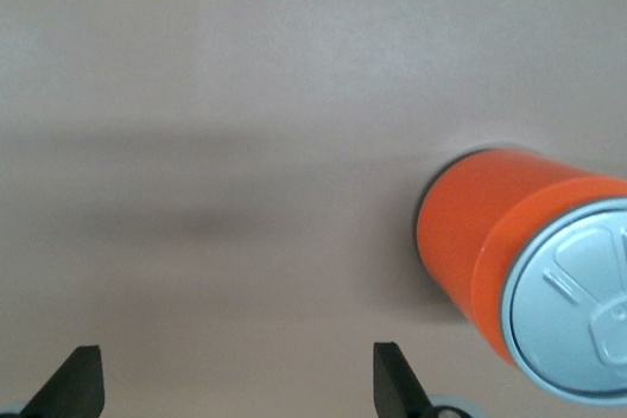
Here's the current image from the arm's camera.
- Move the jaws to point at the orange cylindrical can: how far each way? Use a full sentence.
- The in-plane displacement between the gripper axis and the orange cylindrical can amounts to 20.9 centimetres to the right and 0.9 centimetres up.
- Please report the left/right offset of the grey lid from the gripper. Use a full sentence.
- The side offset from the fingertips to the grey lid works out to 23.7 centimetres to the right.
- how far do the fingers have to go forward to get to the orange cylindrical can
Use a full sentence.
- Ignoring sideways offset, the orange cylindrical can is ahead of the fingertips along the approach axis by 18.1 centimetres.
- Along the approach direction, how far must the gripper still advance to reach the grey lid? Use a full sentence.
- Looking down the gripper's axis, the fingertips are behind the grey lid by 16.6 centimetres.
